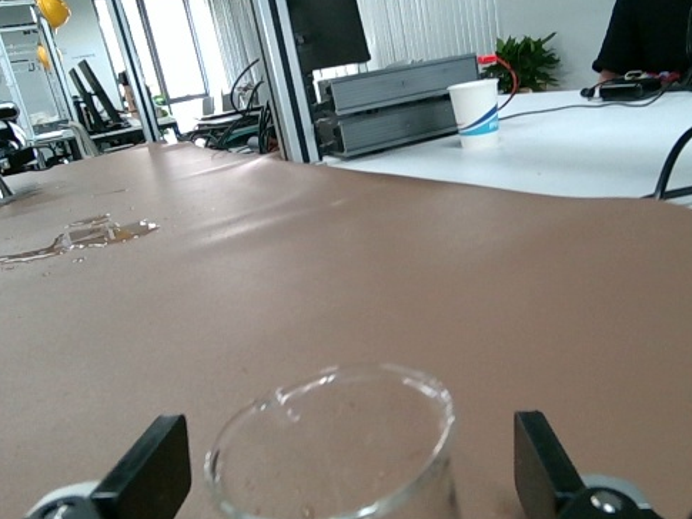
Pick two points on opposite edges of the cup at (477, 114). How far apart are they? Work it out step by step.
True size ≈ 5.5 cm
Edges: (456, 118), (497, 111)
Apparent size = √((497 - 456)² + (118 - 111)²) = 42 px
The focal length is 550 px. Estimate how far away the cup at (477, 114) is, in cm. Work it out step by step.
Depth = focal length × true size / apparent size = 550 × 5.5 / 42 = 72.0 cm
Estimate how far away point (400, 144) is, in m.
0.87
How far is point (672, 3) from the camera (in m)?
1.06
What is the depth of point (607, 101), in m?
0.96
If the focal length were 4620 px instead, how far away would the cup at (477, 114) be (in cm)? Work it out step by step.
Depth = focal length × true size / apparent size = 4620 × 5.5 / 42 = 605.0 cm
